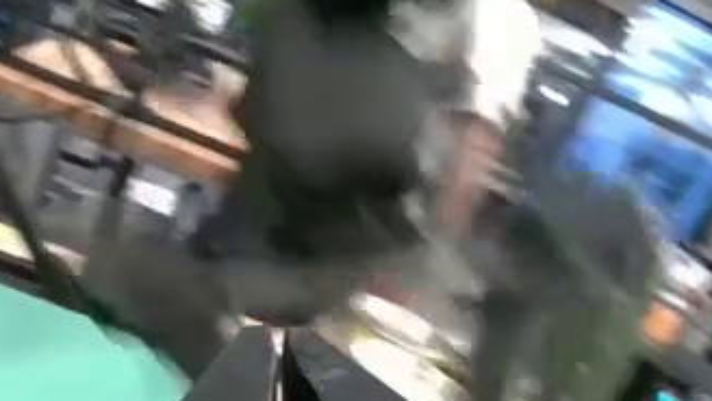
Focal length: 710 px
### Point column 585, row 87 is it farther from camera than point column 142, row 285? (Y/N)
Y

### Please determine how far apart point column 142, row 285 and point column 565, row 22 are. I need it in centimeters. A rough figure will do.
approx. 511cm

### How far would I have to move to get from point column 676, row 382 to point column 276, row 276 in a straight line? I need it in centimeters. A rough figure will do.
approx. 375cm

